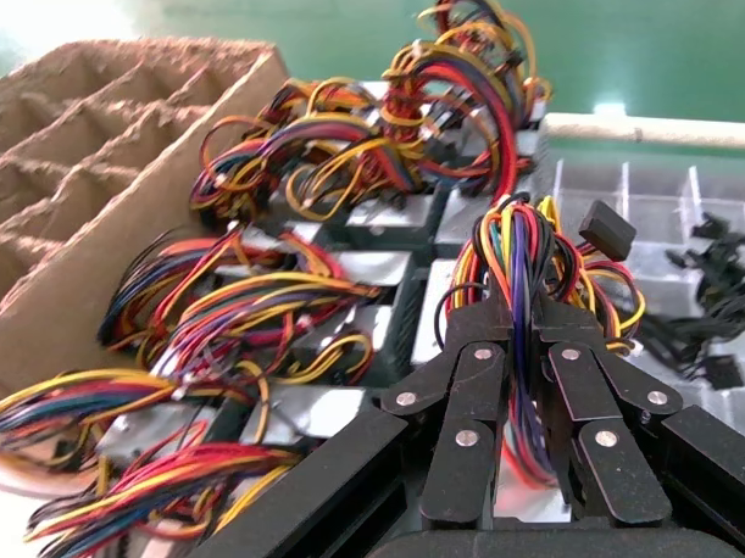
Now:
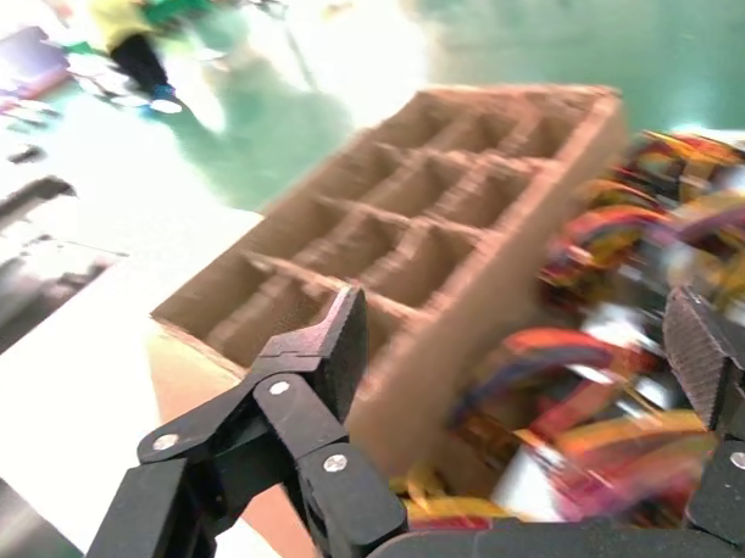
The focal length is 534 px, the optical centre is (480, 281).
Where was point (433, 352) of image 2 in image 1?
[76, 275]
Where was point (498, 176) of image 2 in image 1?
[157, 122]
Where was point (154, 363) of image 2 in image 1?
out of view
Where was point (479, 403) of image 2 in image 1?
[123, 312]
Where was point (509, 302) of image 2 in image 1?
[165, 229]
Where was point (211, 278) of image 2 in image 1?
out of view
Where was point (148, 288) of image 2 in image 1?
out of view
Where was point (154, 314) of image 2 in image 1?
out of view
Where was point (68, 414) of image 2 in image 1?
out of view
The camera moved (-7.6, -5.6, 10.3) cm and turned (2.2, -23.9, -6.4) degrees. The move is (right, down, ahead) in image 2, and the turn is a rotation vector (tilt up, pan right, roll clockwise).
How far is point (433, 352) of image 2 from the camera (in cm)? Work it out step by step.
In image 1: (76, 275)
Lens distortion: small
With the camera's turn undone = (76, 275) rotated by (-2.2, 23.9, 6.4) degrees = (356, 269)
Disparity in y = 269 - 352 = -83 px
Pixels from centre = 269 - 281 = -12 px
Depth = (focal length * move down - pixels from centre * move ahead) / disparity = (534 * (-5.6) - (-12) * 10.3) / (-83) = (-2990.4 - (-123.6)) / (-83) = -2866.8 / (-83) = 34.5 cm
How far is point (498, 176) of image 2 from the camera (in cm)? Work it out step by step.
In image 1: (157, 122)
Lens distortion: small
With the camera's turn undone = (157, 122) rotated by (-2.2, 23.9, 6.4) degrees = (428, 145)
Disparity in x = 428 - 498 = -70 px
Pixels from centre = 428 - 480 = -52 px
Depth = (focal length * move right - pixels from centre * move ahead) / disparity = (534 * (-7.6) - (-52) * 10.3) / (-70) = (-4058.4 - (-535.6)) / (-70) = -3522.8 / (-70) = 50.3 cm
